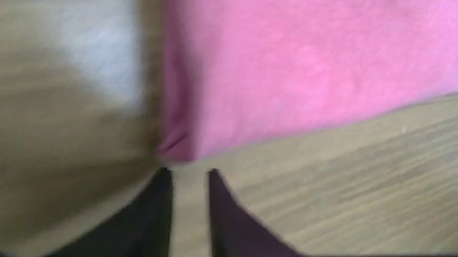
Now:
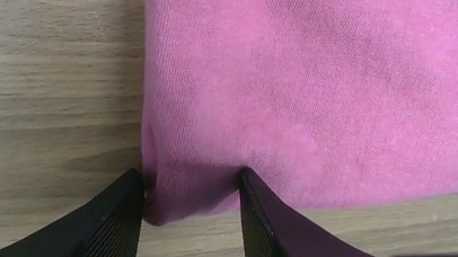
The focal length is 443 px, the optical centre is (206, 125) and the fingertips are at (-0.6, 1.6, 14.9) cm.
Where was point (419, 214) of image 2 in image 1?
[392, 128]
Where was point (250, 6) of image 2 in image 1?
out of view
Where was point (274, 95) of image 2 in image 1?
[285, 17]
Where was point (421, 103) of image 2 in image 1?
[403, 11]
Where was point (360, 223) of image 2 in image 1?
[350, 144]
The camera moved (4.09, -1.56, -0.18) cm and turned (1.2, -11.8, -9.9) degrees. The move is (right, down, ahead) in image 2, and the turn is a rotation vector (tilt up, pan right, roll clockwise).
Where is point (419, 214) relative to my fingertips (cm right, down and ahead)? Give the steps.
In image 1: (392, 128)
Lens distortion: small
With the camera's turn undone = (392, 128) rotated by (-1.2, 11.8, 9.9) degrees = (506, 182)
Parallax in x = 506 - 419 = 87 px
Pixels from centre = 506 - 206 = 300 px
Depth = (focal length * move right - pixels from centre * move ahead) / parallax = (443 * 4.09 - 300 * (-0.18)) / 87 = (1811.87 - (-54)) / 87 = 1865.87 / 87 = 21.4 cm
Right of the camera = (x - centre x) * depth / focal length = (419 - 206) * 21.4 / 443 = 10.3 cm
Down from the camera = (y - centre y) * depth / focal length = (214 - 125) * 21.4 / 443 = 4.3 cm
From the fingertips = (right, down, depth) - fingertips = (10.3, 4.3, 21.4) - (-0.6, 1.6, 14.9) = (10.9, 2.7, 6.5) cm
Would closing now pinch that exact spot? no
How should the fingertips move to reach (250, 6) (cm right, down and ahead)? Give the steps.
In image 1: out of view, so can't triangulate
Estimated depth ~ 13.3 cm
Right of the camera = (x - centre x) * depth / focal length = (250 - 206) * 13.3 / 443 = 1.3 cm
Down from the camera = (y - centre y) * depth / focal length = (6 - 125) * 13.3 / 443 = -3.6 cm
From the fingertips = (right, down, depth) - fingertips = (1.3, -3.6, 13.3) - (-0.6, 1.6, 14.9) = (1.9, -5.2, -1.6) cm
Would closing now pinch that exact spot? no
